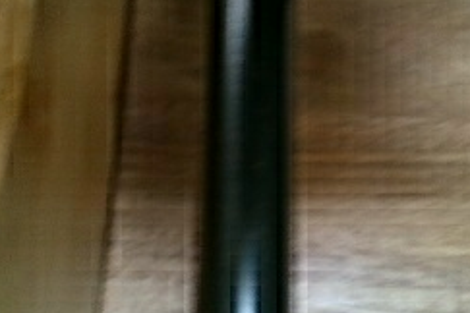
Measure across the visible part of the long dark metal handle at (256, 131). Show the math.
Real size ≈ 1.8 cm
Edges: (209, 131), (289, 131)
Size in pixels = 289 − 209 = 80 px
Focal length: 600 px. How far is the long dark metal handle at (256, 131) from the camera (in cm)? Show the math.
Depth = focal length × real size / size in pixels = 600 × 1.8 / 80 = 13.5 cm
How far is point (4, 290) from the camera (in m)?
0.123
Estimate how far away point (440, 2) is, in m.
0.212
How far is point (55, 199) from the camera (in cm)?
14.9
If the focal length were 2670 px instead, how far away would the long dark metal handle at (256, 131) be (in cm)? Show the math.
Depth = focal length × real size / size in pixels = 2670 × 1.8 / 80 = 60.1 cm
